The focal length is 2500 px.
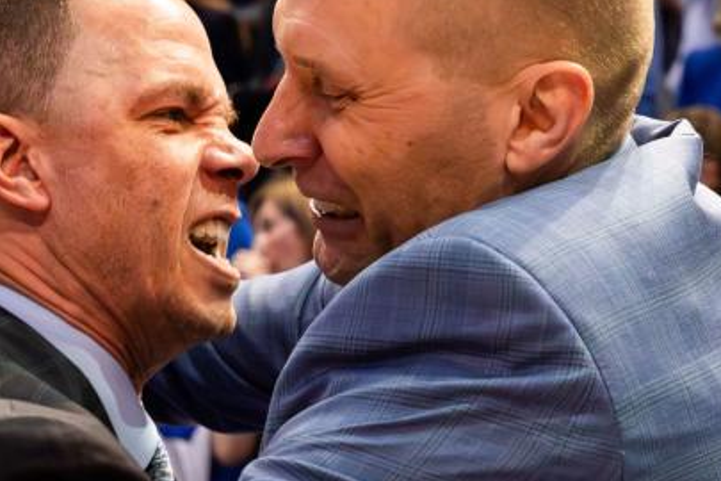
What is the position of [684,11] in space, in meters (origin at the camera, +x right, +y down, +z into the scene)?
(1.07, -0.75, 8.30)

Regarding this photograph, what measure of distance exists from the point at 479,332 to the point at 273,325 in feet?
3.02

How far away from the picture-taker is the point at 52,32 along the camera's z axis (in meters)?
2.19

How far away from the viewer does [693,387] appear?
5.78 feet

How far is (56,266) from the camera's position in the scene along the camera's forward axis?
2.19m

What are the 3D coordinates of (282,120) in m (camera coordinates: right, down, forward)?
(-0.06, -0.09, 1.93)

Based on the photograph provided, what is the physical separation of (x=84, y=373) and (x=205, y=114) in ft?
0.93

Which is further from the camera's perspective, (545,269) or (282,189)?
(282,189)

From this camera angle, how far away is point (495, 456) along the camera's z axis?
165 centimetres

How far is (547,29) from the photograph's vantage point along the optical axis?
183 centimetres

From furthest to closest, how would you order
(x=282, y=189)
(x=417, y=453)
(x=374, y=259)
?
(x=282, y=189) > (x=374, y=259) > (x=417, y=453)

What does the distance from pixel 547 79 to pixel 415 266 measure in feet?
0.64

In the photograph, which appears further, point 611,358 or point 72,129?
point 72,129

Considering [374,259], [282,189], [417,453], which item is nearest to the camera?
[417,453]

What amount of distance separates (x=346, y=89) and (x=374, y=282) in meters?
0.20

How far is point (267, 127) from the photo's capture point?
6.38 feet

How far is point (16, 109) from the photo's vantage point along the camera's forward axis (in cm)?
218

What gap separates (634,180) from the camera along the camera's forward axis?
1.87m

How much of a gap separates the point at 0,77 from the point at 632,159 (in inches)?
23.9

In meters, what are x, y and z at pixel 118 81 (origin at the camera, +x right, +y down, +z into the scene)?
(-0.21, -0.14, 2.21)

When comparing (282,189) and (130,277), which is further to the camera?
(282,189)

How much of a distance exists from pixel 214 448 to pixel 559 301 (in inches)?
184

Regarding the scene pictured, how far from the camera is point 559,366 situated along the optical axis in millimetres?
1683
